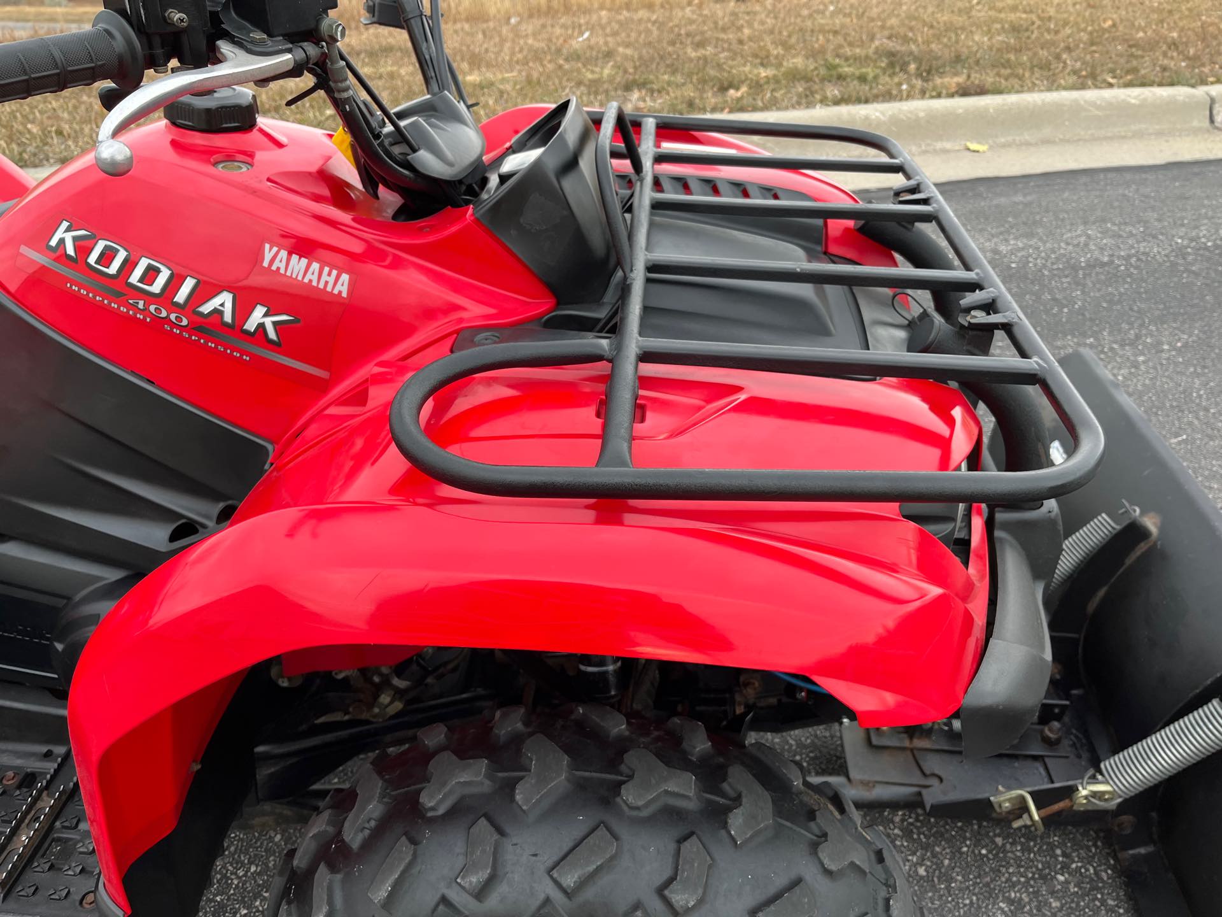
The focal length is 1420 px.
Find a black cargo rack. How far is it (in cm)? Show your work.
Position in the image: (758, 357)
Opposite edges: (396, 397), (1032, 333)
Size in the image = sqrt((1032 - 396)^2 + (397 - 333)^2) = 639 px
Actual size: about 45.4 cm
Depth = focal length * actual size / size in the image = 1420 * 45.4 / 639 = 100.9 cm
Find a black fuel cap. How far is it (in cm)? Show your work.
Position in the image: (215, 110)
Opposite edges: (165, 114), (258, 107)
Size in the image = sqrt((258 - 165)^2 + (114 - 107)^2) = 93 px
Actual size: about 8.0 cm
Depth = focal length * actual size / size in the image = 1420 * 8.0 / 93 = 122.2 cm
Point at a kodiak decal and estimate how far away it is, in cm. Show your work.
Position in the image: (168, 286)
Opposite edges: (49, 240), (298, 323)
Size in the image = sqrt((298 - 49)^2 + (323 - 240)^2) = 262 px
Actual size: about 21.6 cm
Depth = focal length * actual size / size in the image = 1420 * 21.6 / 262 = 117.1 cm
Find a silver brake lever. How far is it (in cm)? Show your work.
Position in the image: (179, 88)
Opposite edges: (93, 152), (289, 51)
Size in the image = sqrt((289 - 93)^2 + (152 - 51)^2) = 220 px
Actual size: about 15.3 cm
Depth = focal length * actual size / size in the image = 1420 * 15.3 / 220 = 98.8 cm
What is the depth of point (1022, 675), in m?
1.033
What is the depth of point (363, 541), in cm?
96.8
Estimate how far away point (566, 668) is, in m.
1.237
